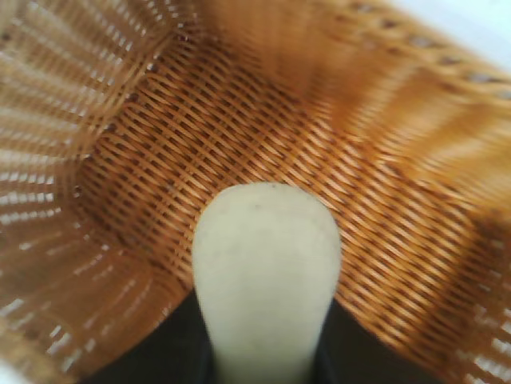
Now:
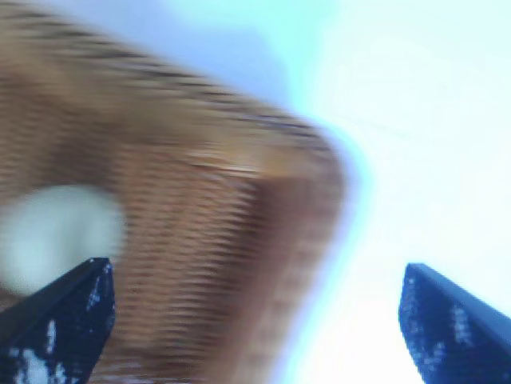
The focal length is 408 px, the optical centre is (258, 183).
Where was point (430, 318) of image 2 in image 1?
on the gripper
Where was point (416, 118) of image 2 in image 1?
out of view
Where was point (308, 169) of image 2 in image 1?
out of view
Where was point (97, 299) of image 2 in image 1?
on the gripper
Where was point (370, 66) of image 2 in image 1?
out of view
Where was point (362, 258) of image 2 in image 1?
out of view
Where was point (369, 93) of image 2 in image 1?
out of view
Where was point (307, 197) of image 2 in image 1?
out of view
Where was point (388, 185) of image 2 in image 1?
out of view
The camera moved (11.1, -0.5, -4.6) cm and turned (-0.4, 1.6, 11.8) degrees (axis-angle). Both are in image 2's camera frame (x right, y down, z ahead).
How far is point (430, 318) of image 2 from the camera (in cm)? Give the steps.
In image 1: it moves with the camera, so can't triangulate
Depth: about 10.5 cm
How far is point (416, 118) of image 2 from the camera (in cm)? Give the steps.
In image 1: out of view, so can't triangulate
Depth: about 24.6 cm
